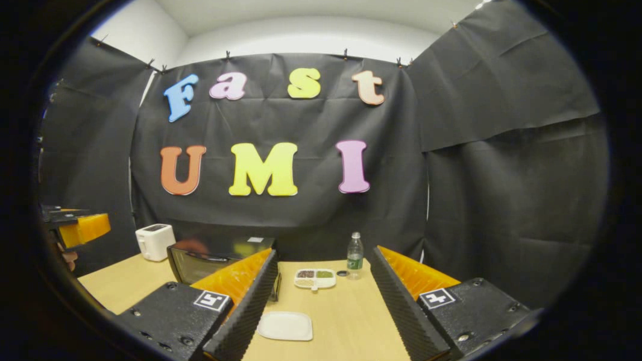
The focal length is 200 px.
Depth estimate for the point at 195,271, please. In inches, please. 17.3 inches.
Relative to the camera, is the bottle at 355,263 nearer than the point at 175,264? No.
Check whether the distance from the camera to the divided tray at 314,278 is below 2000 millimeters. Yes.
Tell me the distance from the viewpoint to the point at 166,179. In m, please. 0.838 meters.
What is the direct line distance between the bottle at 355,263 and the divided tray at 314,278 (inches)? 7.0 inches.
